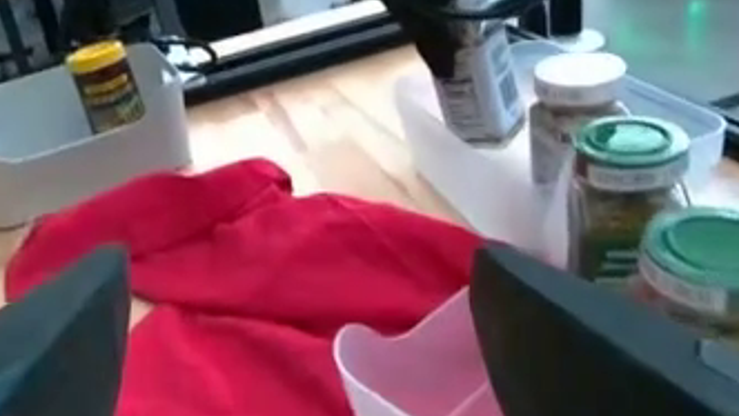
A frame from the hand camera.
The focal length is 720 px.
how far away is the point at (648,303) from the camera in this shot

About 26.9 cm.

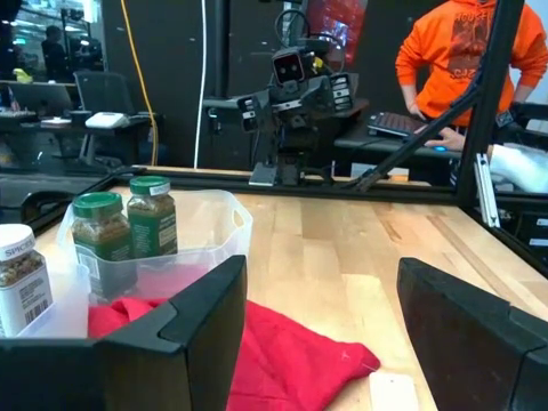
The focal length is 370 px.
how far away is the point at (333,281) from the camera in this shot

About 45.6 cm.

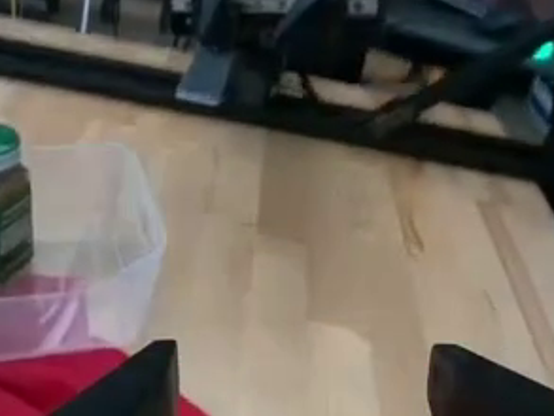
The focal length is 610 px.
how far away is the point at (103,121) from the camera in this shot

About 66.3 cm.

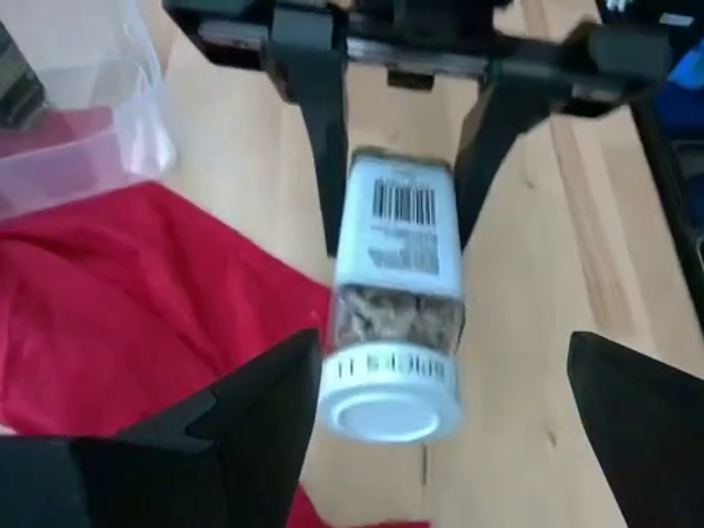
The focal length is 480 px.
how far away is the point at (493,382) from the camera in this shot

About 31.1 cm.

